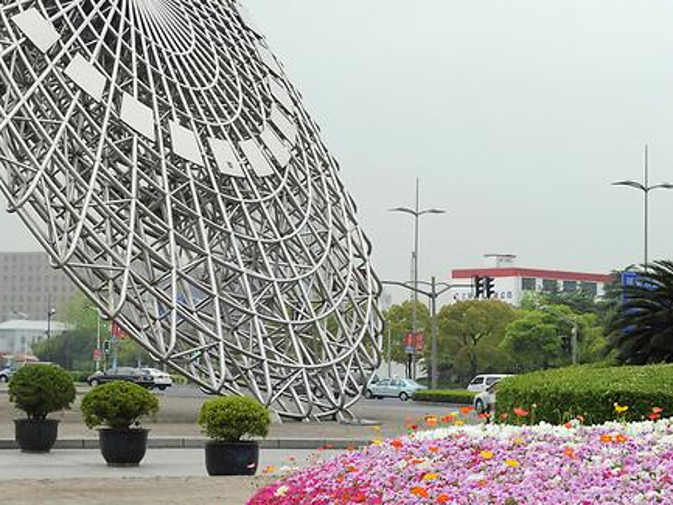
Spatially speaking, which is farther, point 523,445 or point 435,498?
point 523,445

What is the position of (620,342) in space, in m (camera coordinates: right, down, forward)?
(4.90, 1.55, 23.07)

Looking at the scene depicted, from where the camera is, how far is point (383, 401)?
68.0 m

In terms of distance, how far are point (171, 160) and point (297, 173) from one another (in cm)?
662

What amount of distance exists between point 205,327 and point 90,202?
474 cm

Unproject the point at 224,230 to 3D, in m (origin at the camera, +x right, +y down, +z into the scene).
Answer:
(-3.04, -0.59, 35.61)

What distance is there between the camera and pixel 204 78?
125 feet

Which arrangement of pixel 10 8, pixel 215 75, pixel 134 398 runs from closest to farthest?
pixel 134 398 < pixel 10 8 < pixel 215 75

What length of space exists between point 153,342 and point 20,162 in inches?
218

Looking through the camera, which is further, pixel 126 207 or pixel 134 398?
pixel 126 207

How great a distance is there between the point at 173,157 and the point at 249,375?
616 cm

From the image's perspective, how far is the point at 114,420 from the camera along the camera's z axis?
23318mm

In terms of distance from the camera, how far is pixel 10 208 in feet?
103

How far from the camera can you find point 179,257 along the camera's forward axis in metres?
34.3

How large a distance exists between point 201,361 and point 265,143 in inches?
325

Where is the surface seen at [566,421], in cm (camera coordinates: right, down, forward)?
(295, 218, 1720)

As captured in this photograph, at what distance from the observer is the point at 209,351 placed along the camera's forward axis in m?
34.4

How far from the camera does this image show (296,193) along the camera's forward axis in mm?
40331

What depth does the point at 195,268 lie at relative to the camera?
35.1 metres

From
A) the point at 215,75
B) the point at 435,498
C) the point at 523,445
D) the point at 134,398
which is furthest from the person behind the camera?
the point at 215,75

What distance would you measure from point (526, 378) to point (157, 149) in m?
17.2

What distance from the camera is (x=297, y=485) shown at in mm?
14580

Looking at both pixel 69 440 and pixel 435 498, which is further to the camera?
pixel 69 440
